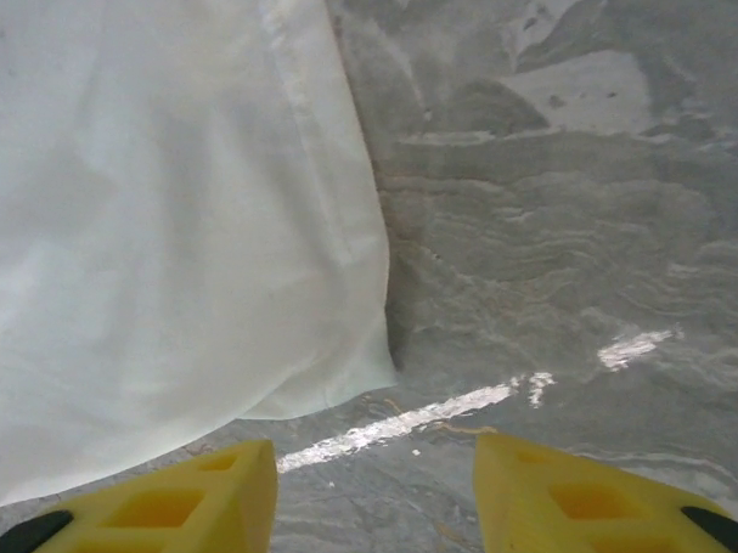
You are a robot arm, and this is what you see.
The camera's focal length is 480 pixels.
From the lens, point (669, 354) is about 126 mm away.
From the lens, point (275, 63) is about 134 mm away.
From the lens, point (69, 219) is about 162 mm away.
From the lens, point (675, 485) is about 134 mm away.
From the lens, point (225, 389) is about 163 mm away.
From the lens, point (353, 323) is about 146 mm away.
